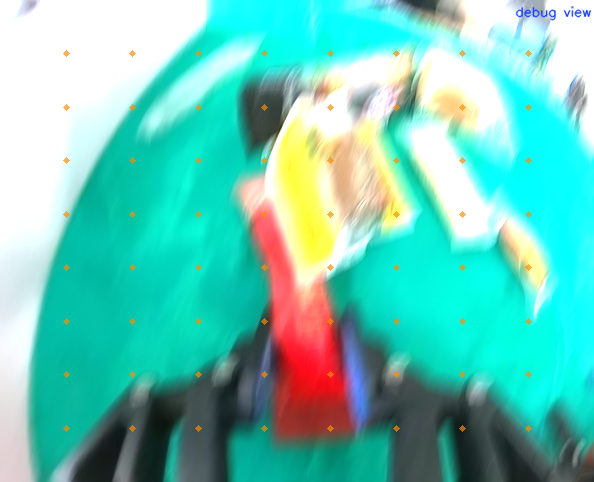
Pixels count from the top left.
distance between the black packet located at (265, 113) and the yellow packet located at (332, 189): 6.4 centimetres
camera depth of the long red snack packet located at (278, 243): 11.9 centimetres
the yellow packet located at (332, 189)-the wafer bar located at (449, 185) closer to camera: the yellow packet
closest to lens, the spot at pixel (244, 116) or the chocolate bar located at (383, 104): the spot at pixel (244, 116)
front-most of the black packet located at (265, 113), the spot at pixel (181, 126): the black packet located at (265, 113)
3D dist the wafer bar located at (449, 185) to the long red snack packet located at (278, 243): 12.4 centimetres
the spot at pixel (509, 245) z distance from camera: 15.9 centimetres
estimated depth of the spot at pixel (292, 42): 24.8 centimetres
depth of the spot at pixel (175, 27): 18.5 centimetres
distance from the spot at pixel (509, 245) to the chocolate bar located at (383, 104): 14.3 centimetres
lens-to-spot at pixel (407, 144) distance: 19.3 centimetres
